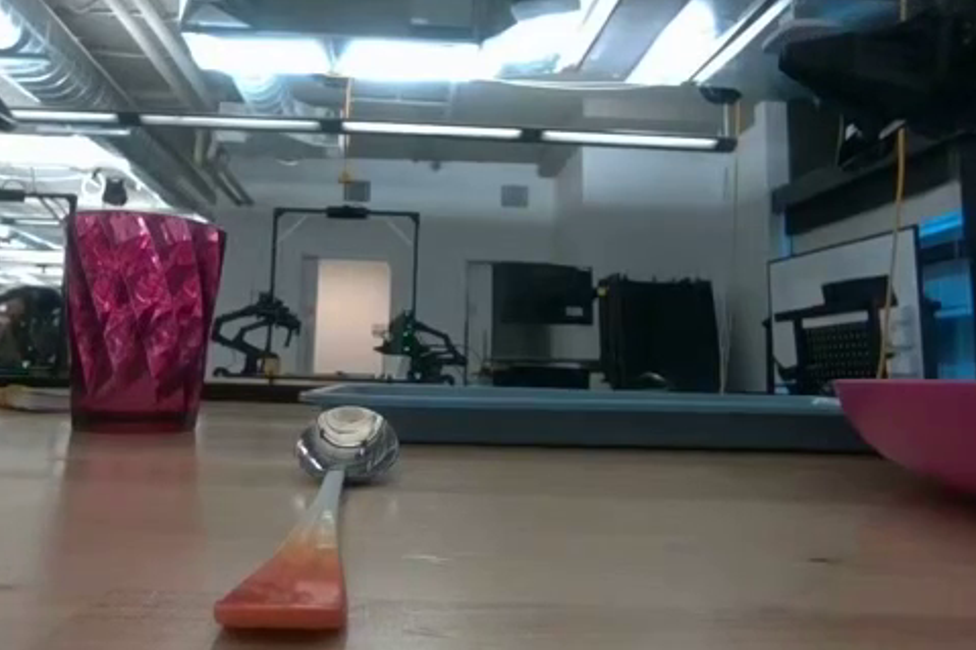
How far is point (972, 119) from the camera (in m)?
0.378
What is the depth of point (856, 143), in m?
0.471
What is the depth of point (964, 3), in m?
0.393
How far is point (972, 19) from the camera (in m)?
0.351
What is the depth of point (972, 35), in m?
0.350
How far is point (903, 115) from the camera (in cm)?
41.7
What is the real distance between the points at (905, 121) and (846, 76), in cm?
6.7
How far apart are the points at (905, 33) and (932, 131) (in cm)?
6.6
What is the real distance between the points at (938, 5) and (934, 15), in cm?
0.5
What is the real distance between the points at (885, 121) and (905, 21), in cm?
5.6
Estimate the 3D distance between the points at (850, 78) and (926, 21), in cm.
4.4
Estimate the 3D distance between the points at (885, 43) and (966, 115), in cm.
6.0
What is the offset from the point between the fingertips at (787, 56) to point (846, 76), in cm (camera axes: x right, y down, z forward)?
2.3, 1.9, -1.8
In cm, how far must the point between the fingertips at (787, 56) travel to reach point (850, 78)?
3.7
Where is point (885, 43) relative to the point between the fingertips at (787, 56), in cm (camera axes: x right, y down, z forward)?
4.3, 0.2, -2.3
